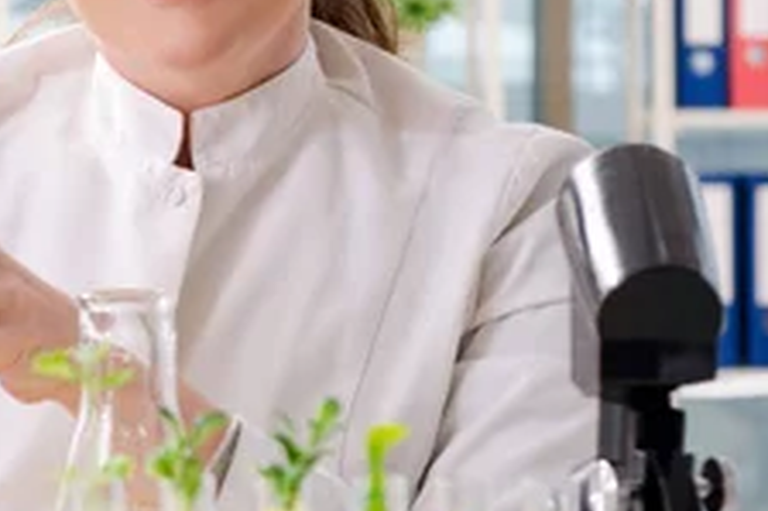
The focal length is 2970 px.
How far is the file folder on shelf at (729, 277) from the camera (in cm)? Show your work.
Edge pixels: (717, 175), (740, 361)
Real size ≈ 30.2 cm
Apparent size = √((740 - 717)² + (361 - 175)²) = 187 px
Distance = focal length × real size / apparent size = 2970 × 30.2 / 187 = 479.6 cm
